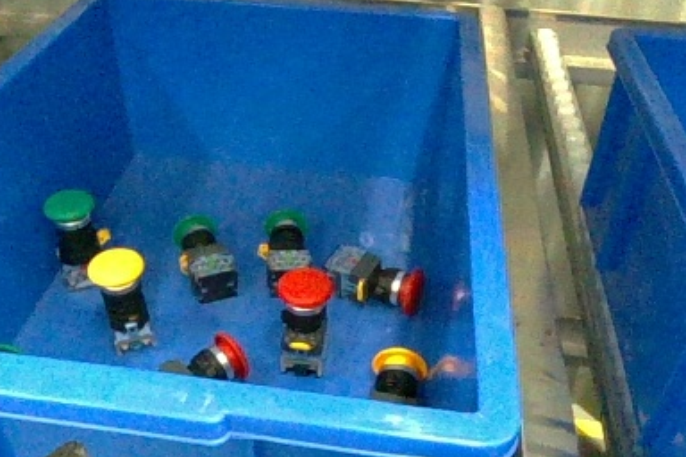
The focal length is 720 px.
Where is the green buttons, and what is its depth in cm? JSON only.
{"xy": [68, 207], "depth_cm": 55.3}
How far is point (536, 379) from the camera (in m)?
0.486
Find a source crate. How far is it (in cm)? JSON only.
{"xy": [229, 415], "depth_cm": 28.3}
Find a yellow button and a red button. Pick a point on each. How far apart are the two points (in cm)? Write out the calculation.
Yellow button: at (117, 272), depth: about 50.9 cm
Red button: at (302, 293), depth: about 50.9 cm
Offset in the image plane: about 13.3 cm
Depth offset = 50.9 - 50.9 = 0.0 cm
Straight-line distance = sqrt(offset in the image plane^2 + depth offset^2) = sqrt(13.3^2 + 0.0^2) = 13.3 cm
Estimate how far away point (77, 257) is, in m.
0.577
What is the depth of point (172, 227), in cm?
66.2
